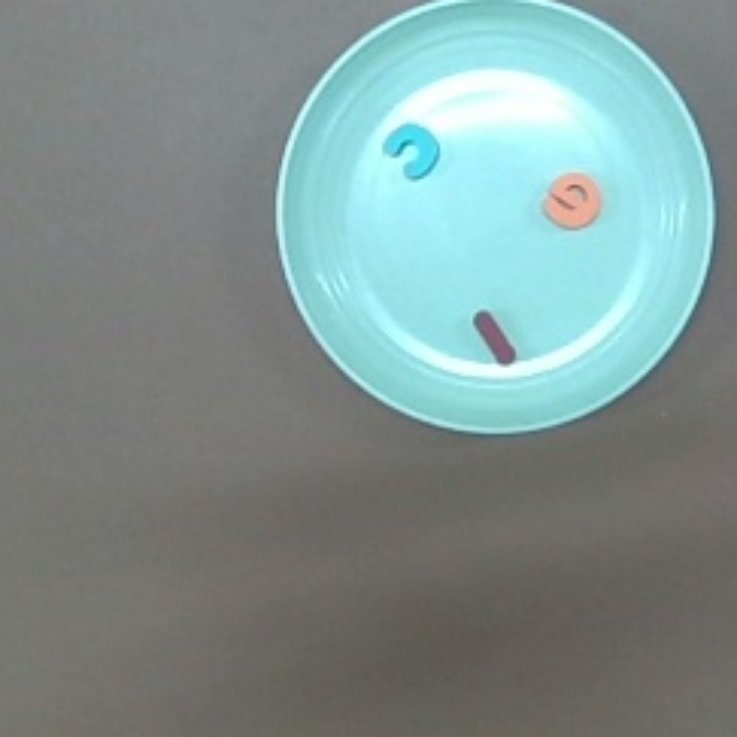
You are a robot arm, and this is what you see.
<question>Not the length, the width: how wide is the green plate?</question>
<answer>~0.197 m</answer>
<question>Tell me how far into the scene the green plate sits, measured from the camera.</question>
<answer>~0.538 m</answer>
